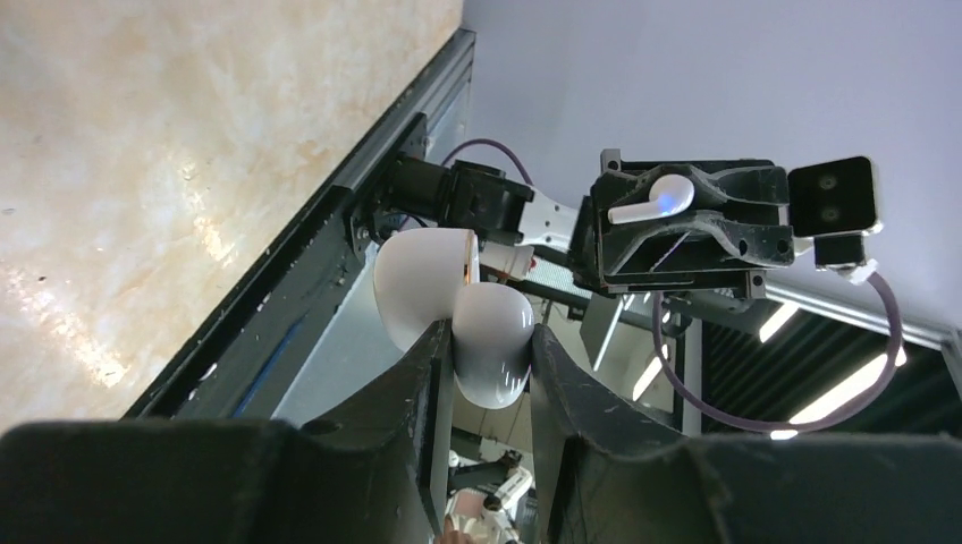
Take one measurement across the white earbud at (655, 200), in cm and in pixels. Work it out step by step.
Physical size ≈ 3.2 cm
Edges: (610, 219), (692, 186)
Size in the image = sqrt((692 - 610)^2 + (219 - 186)^2) = 88 px
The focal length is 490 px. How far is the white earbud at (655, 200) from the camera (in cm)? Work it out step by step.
Depth = focal length * physical size / size in the image = 490 * 3.2 / 88 = 17.8 cm
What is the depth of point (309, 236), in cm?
42.0
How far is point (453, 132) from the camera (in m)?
0.769
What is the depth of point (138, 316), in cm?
25.6
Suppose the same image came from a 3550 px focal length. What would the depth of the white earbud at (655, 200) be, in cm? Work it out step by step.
Depth = focal length * physical size / size in the image = 3550 * 3.2 / 88 = 129.1 cm
